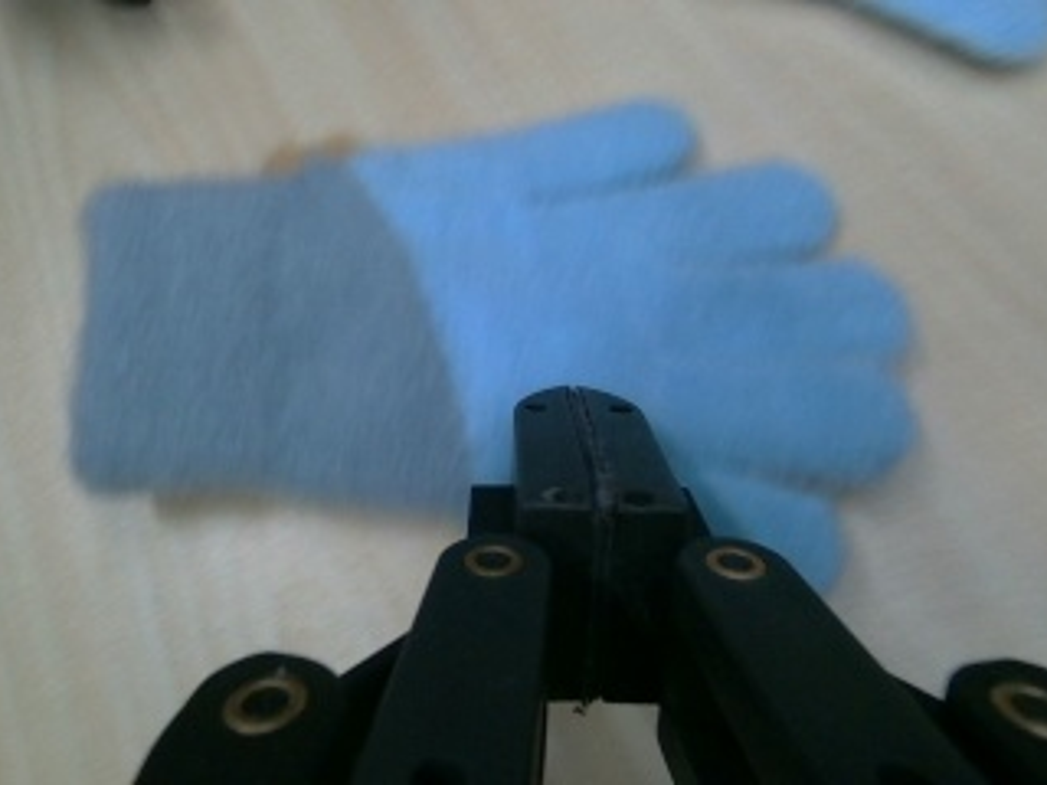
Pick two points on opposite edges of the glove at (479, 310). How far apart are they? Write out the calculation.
Actual size ≈ 14.8 cm
Edges: (90, 259), (891, 364)
Size in pixels = √((891 - 90)² + (364 - 259)²) = 808 px
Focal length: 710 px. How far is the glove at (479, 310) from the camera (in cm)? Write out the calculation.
Depth = focal length × actual size / size in pixels = 710 × 14.8 / 808 = 13.0 cm
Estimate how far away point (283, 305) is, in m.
0.131
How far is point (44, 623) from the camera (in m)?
0.117
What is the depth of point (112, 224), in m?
0.141
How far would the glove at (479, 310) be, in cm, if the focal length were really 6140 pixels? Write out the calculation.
Depth = focal length × actual size / size in pixels = 6140 × 14.8 / 808 = 112.5 cm
